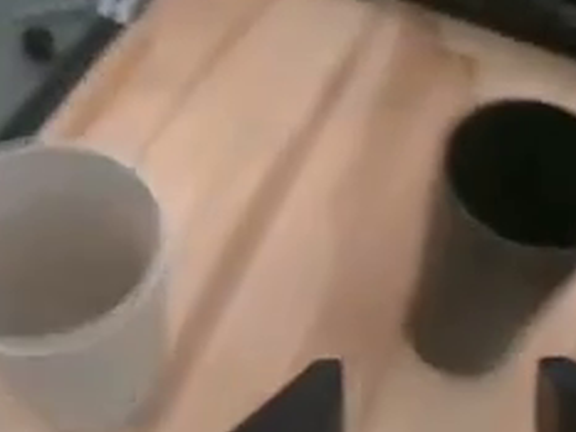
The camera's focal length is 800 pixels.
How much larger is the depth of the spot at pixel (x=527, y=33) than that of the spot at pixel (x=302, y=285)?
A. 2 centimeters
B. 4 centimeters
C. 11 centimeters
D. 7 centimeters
C
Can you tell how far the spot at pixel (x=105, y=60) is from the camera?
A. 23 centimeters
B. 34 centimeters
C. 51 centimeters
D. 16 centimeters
C
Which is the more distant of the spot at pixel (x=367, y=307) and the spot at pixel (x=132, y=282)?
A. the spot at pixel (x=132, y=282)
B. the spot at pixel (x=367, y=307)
B
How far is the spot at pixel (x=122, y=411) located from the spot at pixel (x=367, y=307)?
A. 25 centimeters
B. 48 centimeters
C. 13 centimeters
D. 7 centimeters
C
